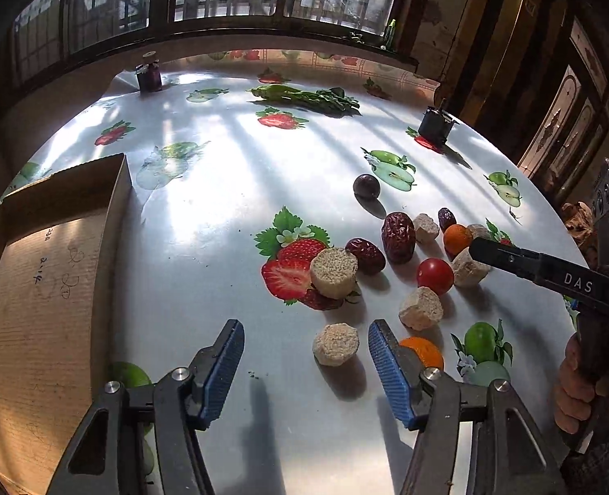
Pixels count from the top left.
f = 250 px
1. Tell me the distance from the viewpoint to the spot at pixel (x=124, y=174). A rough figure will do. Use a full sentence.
The depth of the spot at pixel (x=124, y=174) is 177 mm.
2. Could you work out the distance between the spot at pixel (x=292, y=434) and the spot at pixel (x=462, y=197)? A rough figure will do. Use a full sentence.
distance from the spot at pixel (x=292, y=434) to the spot at pixel (x=462, y=197) is roughly 336 mm
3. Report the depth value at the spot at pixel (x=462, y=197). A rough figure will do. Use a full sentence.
The camera sees the spot at pixel (x=462, y=197) at a depth of 291 mm.
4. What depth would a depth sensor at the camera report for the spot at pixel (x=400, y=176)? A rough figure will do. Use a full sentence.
The scene depth at the spot at pixel (x=400, y=176) is 287 mm.
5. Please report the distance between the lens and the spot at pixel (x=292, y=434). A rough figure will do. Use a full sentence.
The camera sees the spot at pixel (x=292, y=434) at a depth of 109 mm.
